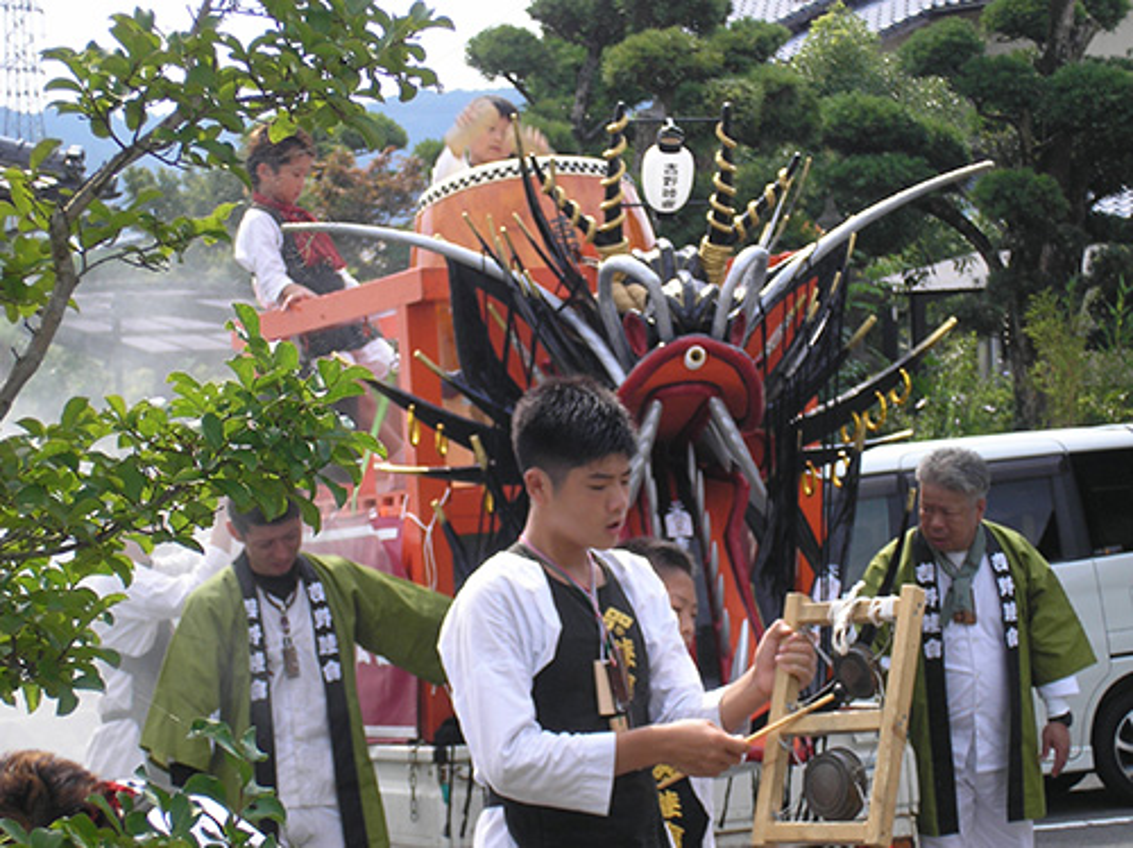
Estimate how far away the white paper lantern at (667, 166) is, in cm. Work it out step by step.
Edges: (668, 117), (668, 214)
True span ≈ 39.5 cm
Span in the image = 214 - 117 = 97 px
Focal length ≈ 1620 px
Depth = focal length · true span / span in the image = 1620 · 39.5 / 97 = 659.7 cm
